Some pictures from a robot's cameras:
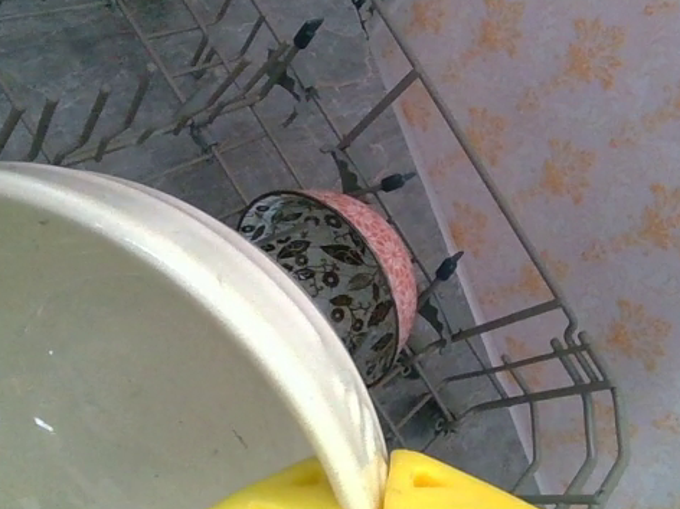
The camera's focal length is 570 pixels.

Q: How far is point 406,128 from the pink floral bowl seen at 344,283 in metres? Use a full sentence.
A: A straight line from point 406,128 to the pink floral bowl seen at 344,283 would be 0.350m long.
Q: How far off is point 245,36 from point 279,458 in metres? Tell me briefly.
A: Straight-line distance, point 279,458 to point 245,36: 0.418m.
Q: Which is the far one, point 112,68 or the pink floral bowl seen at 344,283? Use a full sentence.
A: Of point 112,68 and the pink floral bowl seen at 344,283, the more remote from the camera is point 112,68.
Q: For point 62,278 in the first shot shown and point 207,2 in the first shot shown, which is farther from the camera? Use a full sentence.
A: Between point 62,278 in the first shot shown and point 207,2 in the first shot shown, the object deeper in the scene is point 207,2 in the first shot shown.
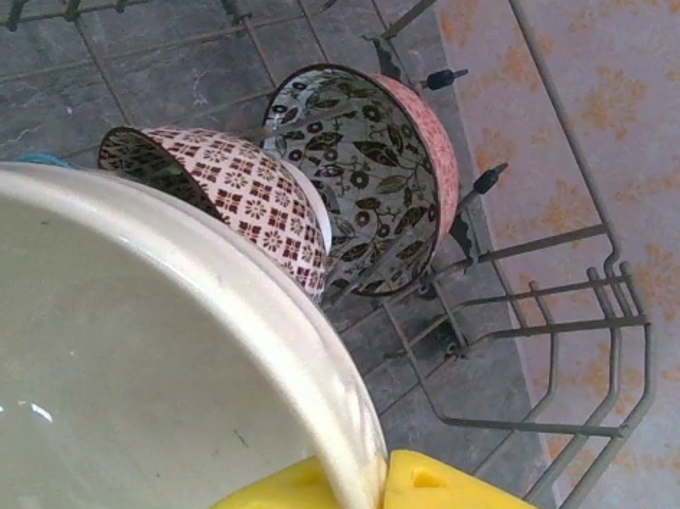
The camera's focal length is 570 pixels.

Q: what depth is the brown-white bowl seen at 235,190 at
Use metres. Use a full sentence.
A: The brown-white bowl seen at 235,190 appears at a camera distance of 0.202m.
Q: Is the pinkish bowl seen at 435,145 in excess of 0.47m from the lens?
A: No.
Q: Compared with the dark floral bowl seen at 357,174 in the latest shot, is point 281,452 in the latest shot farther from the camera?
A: No.
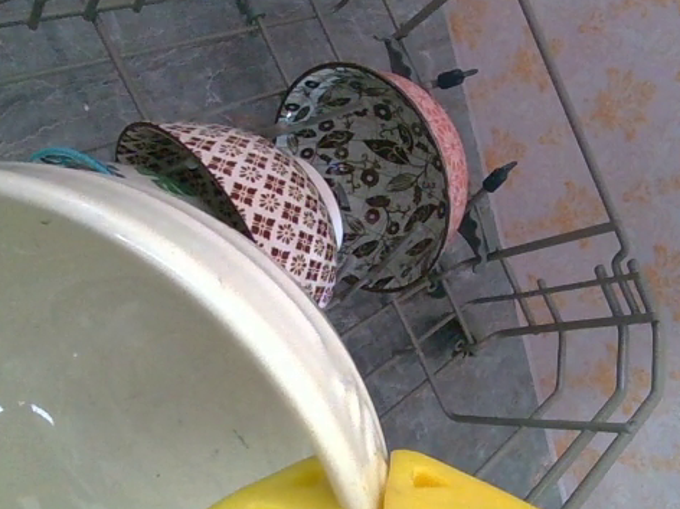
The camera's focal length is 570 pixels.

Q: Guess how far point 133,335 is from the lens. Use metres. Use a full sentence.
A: The depth of point 133,335 is 0.119m.
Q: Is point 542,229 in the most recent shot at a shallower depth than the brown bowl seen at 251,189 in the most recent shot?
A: No.
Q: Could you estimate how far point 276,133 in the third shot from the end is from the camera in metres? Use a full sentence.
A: The scene depth at point 276,133 in the third shot from the end is 0.444m.
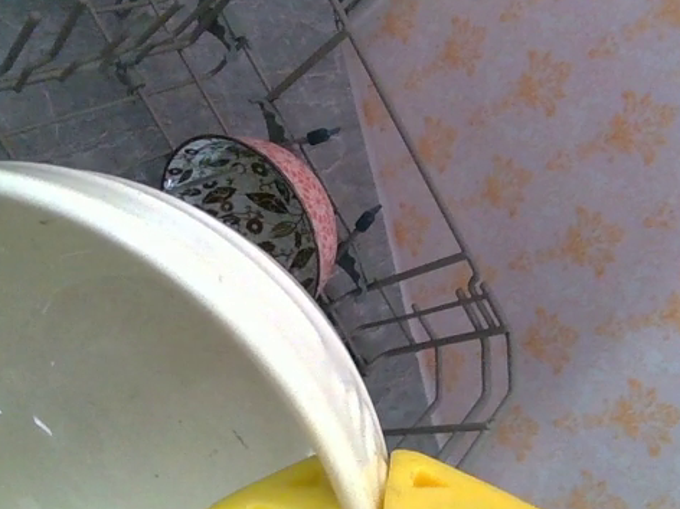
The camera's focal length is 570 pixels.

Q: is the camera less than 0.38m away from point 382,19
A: No.
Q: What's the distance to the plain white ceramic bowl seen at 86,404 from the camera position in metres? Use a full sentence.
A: The scene depth at the plain white ceramic bowl seen at 86,404 is 0.128m.
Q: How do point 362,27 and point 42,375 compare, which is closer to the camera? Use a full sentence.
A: Comparing point 362,27 with point 42,375, the nearer to the camera is point 42,375.
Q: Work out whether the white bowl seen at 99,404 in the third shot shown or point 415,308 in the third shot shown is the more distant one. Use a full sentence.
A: Of the two, the white bowl seen at 99,404 in the third shot shown and point 415,308 in the third shot shown, the farther is point 415,308 in the third shot shown.
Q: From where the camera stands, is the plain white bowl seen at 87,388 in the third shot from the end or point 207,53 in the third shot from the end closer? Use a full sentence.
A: Between point 207,53 in the third shot from the end and the plain white bowl seen at 87,388 in the third shot from the end, the nearer to the camera turns out to be the plain white bowl seen at 87,388 in the third shot from the end.
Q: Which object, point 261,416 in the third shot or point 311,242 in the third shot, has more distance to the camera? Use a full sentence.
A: Of point 261,416 in the third shot and point 311,242 in the third shot, the more remote from the camera is point 311,242 in the third shot.
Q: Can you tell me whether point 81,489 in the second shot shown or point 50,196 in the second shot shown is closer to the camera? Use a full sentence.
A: Weighing point 81,489 in the second shot shown against point 50,196 in the second shot shown for camera distance, the nearer is point 50,196 in the second shot shown.
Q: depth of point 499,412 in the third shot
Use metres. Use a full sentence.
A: The camera sees point 499,412 in the third shot at a depth of 0.422m.
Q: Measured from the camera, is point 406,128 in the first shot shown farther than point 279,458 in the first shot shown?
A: Yes.
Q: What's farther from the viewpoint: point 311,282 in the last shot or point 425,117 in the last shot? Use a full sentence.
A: When point 311,282 in the last shot and point 425,117 in the last shot are compared by camera distance, the farther is point 425,117 in the last shot.
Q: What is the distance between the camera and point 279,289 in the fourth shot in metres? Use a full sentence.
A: The range from the camera to point 279,289 in the fourth shot is 0.084m.
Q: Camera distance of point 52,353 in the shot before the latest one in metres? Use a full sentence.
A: As far as I can tell, point 52,353 in the shot before the latest one is 0.122m from the camera.
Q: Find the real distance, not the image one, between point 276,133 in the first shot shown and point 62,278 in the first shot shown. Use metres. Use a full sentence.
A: Point 276,133 in the first shot shown and point 62,278 in the first shot shown sit about 0.348m from each other.
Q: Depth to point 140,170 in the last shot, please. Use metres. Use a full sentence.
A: The camera sees point 140,170 in the last shot at a depth of 0.396m.
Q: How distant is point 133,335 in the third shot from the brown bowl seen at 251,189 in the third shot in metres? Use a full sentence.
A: Measured in 3D, the distance from the brown bowl seen at 251,189 in the third shot to point 133,335 in the third shot is 0.097m.
